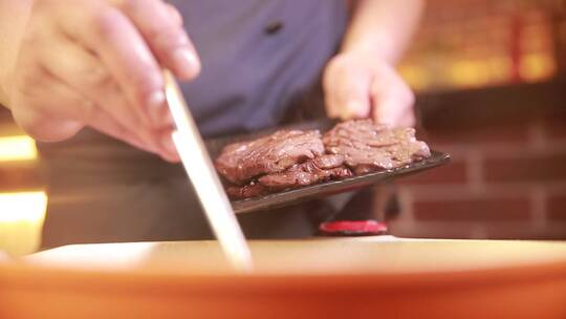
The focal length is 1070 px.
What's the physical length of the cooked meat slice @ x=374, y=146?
9.5 cm.

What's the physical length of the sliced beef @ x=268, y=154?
9.5 cm.

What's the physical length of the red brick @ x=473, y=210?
22.6 cm.

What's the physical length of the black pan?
19.3 cm.

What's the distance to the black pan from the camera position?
86.8 cm.

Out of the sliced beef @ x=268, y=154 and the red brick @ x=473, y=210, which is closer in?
The sliced beef.

